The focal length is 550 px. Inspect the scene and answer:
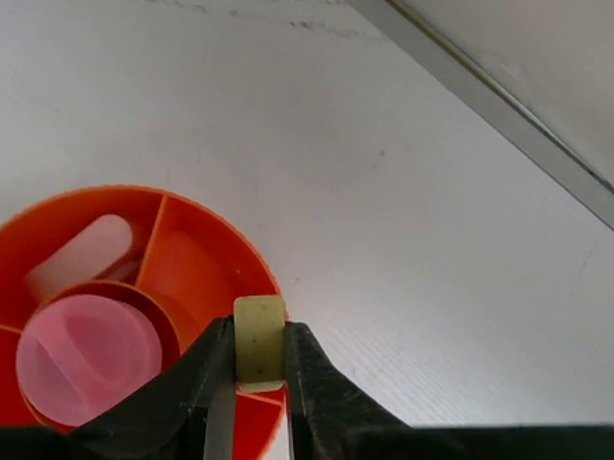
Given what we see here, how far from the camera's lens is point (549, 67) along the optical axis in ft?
1.11

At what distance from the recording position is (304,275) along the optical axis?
33.0 centimetres

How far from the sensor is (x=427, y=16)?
0.38 m

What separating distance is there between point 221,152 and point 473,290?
0.18m

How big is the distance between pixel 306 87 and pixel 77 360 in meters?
0.24

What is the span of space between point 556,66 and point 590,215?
97 millimetres

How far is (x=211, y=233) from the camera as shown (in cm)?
25.4

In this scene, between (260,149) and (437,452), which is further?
(260,149)

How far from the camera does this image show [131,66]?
0.34 meters

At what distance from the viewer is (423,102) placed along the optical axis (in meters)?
0.36

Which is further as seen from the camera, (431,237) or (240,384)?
(431,237)

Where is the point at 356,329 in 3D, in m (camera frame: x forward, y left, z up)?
(0.328, -0.030, -0.061)

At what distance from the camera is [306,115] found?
0.35 m

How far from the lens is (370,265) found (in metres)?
0.34

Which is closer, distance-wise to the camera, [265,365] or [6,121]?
[265,365]

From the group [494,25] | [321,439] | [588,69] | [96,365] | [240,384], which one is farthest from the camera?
[494,25]

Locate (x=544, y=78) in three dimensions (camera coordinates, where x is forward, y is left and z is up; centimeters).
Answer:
(35.0, -14.7, 9.3)

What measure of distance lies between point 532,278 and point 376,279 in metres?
0.10

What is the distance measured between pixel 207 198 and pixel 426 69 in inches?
6.53

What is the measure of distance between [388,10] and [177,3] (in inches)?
5.44

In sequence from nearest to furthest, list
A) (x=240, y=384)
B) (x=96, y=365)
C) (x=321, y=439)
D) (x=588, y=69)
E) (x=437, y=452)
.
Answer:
1. (x=437, y=452)
2. (x=321, y=439)
3. (x=240, y=384)
4. (x=96, y=365)
5. (x=588, y=69)

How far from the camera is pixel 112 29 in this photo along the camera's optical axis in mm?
343

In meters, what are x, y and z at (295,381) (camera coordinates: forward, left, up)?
(0.099, 0.002, -0.028)
